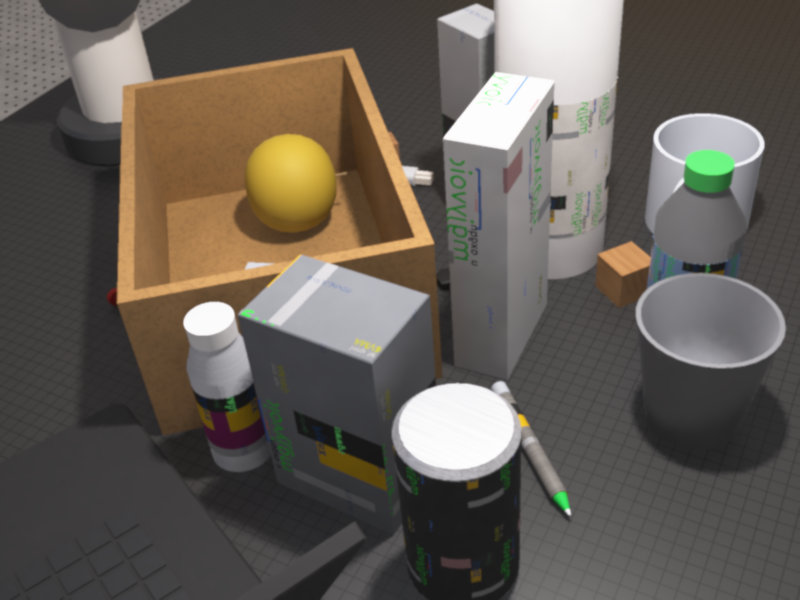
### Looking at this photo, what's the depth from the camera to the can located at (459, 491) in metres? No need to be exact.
Approximately 0.46 metres.

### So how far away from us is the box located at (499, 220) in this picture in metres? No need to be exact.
Approximately 0.59 metres.

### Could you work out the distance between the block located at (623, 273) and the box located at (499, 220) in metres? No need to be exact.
Approximately 0.16 metres.

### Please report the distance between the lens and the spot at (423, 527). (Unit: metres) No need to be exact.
Approximately 0.49 metres.

